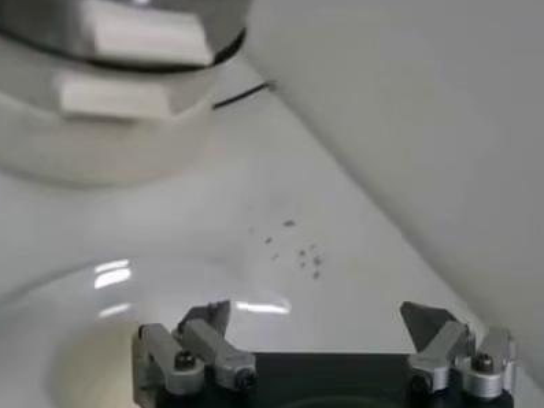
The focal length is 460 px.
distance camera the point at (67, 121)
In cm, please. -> 37.5
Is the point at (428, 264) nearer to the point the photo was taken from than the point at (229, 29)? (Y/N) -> N
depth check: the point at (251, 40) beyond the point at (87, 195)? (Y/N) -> Y
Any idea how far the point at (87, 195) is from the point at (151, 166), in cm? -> 6.6
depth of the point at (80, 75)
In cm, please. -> 33.7
